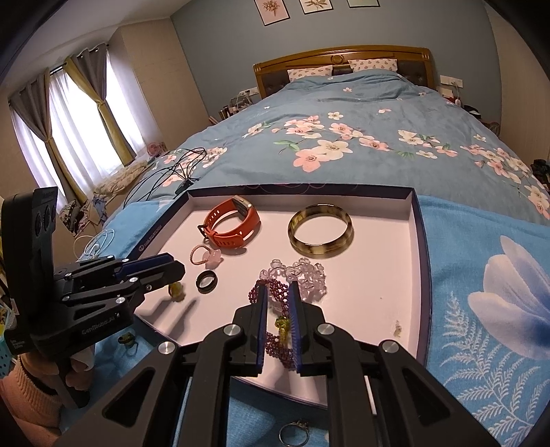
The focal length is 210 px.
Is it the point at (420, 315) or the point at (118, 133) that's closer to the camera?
the point at (420, 315)
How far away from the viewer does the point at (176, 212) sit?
282 millimeters
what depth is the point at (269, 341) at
136 millimeters
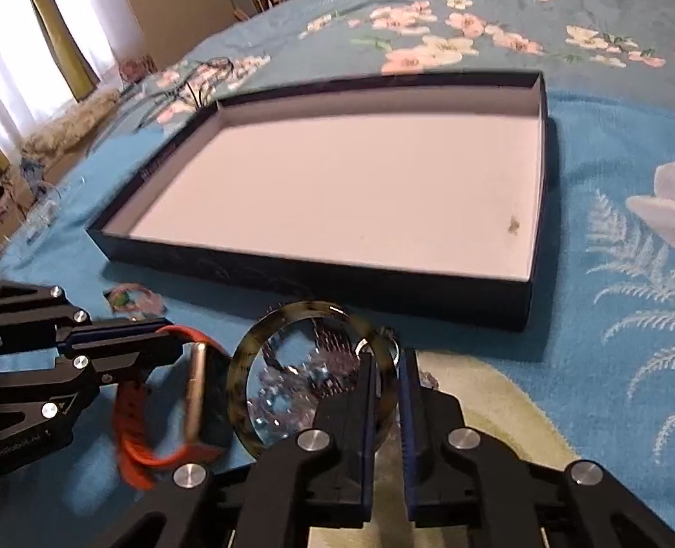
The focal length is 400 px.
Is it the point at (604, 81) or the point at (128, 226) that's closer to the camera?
the point at (128, 226)
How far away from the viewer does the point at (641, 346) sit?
120 millimeters
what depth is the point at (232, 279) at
206 millimeters
